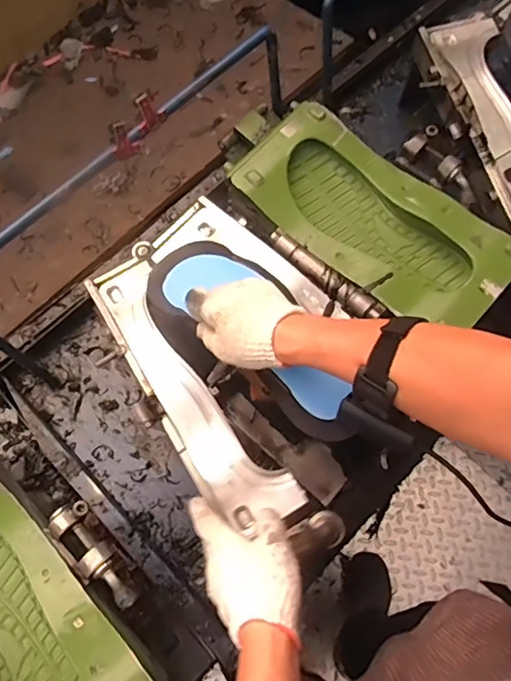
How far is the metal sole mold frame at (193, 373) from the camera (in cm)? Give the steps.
Edges: (174, 223), (328, 504)
Physical size ≈ 38.2 cm
Size in the image = √((328 - 174)² + (504 - 223)²) = 320 px
Focal length ≈ 510 px
Distance = focal length · physical size / size in the image = 510 · 38.2 / 320 = 60.9 cm
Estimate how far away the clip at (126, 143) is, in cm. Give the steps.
Edges: (119, 121), (128, 159)
Physical size ≈ 4.4 cm
Size in the image = √((128 - 119)² + (159 - 121)²) = 39 px
Distance = focal length · physical size / size in the image = 510 · 4.4 / 39 = 57.5 cm
